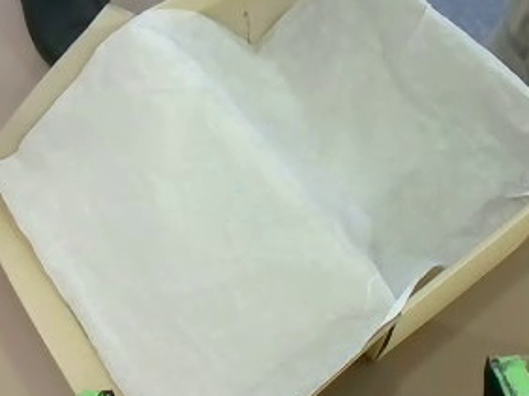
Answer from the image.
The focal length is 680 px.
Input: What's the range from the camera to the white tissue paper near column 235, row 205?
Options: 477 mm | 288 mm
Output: 477 mm
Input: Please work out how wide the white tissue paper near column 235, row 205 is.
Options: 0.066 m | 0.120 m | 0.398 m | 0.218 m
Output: 0.398 m
